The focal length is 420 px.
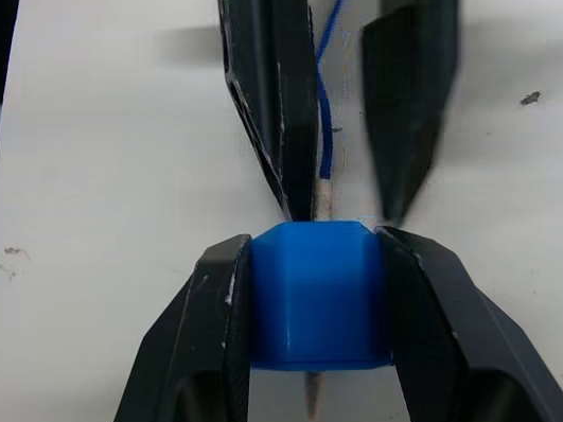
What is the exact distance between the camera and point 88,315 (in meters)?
0.109

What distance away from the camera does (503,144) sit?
4.77 inches

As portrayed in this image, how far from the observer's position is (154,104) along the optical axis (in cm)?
13.1

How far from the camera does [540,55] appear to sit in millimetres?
132

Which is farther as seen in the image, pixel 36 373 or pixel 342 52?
pixel 342 52

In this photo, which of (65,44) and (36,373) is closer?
(36,373)

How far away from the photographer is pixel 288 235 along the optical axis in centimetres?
8.7

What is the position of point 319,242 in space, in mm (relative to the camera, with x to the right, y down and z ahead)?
(8, 7, 87)

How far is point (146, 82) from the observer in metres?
0.134

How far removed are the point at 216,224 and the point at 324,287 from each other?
4.4 centimetres

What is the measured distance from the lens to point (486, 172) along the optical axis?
0.387ft

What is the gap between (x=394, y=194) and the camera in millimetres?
100

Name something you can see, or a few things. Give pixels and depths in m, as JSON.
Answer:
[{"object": "blue block", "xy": [317, 295], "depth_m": 0.082}]

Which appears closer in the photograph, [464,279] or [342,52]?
[464,279]

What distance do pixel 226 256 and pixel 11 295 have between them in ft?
0.236

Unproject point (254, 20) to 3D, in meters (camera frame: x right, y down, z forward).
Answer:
(-0.006, -0.039, 0.086)

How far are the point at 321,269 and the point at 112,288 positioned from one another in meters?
0.061

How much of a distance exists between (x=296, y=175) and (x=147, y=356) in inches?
1.96
